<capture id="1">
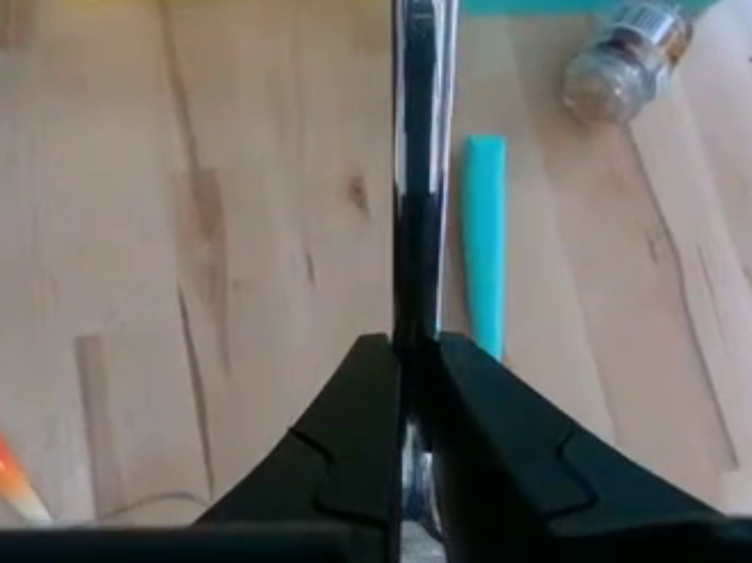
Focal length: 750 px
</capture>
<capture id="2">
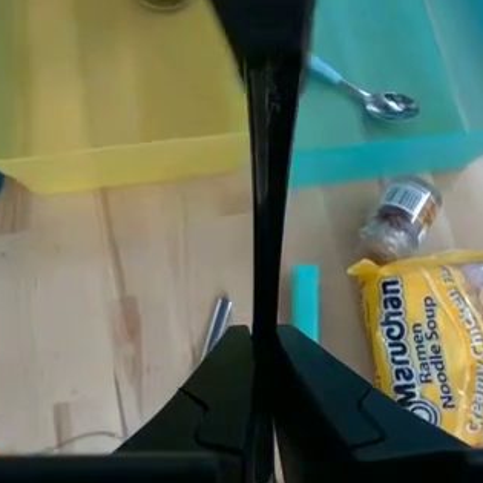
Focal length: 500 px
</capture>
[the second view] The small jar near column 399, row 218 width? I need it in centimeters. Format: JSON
{"value_cm": 3.9}
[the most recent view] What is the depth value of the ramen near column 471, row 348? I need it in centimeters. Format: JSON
{"value_cm": 31.0}
